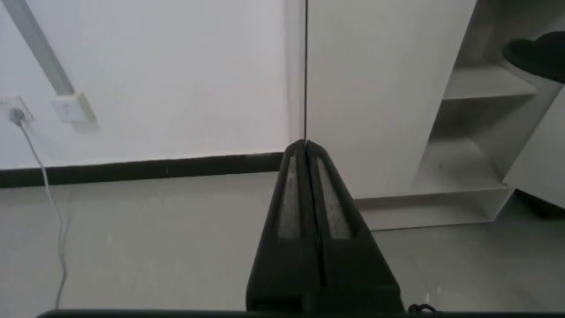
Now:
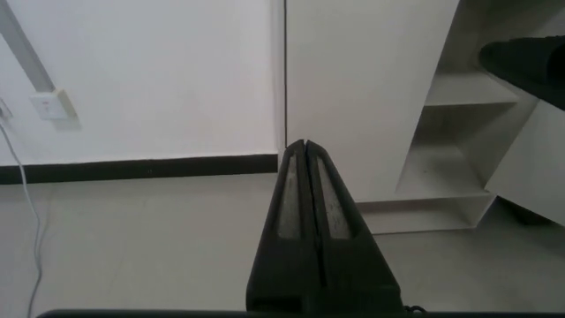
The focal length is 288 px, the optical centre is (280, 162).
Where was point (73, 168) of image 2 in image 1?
[92, 169]
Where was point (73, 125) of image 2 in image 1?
[92, 127]
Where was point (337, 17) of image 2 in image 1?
[356, 13]
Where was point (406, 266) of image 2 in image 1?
[423, 260]
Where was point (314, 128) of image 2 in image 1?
[332, 124]
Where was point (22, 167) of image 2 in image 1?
[44, 169]
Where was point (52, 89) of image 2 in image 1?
[72, 92]
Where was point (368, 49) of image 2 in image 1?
[386, 44]
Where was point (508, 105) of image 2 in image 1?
[526, 97]
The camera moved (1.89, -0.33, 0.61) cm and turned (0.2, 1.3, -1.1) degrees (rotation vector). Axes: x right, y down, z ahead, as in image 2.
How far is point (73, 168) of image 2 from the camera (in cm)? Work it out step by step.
Same point in image 1: (92, 169)
Lens distortion: small
With the camera's turn undone = (92, 169) rotated by (-0.2, -1.3, 1.1) degrees = (82, 166)
Shift in x = 82 − 73 = 9 px, too small to triangulate
Estimated depth ≈ 67.1 cm
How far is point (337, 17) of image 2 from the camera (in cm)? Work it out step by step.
Same point in image 1: (356, 13)
Lens distortion: small
With the camera's turn undone = (356, 13) rotated by (-0.2, -1.3, 1.1) degrees = (352, 17)
Shift in x = 352 − 337 = 15 px
Pixels from centre = 352 − 280 = 72 px
Depth = (focal length × move right − pixels from centre × move ahead) ÷ shift = (288 × 1.89 − 72 × 0.61) ÷ 15 = (544.32 − 43.92) ÷ 15 = 500.4 ÷ 15 = 33.4 cm
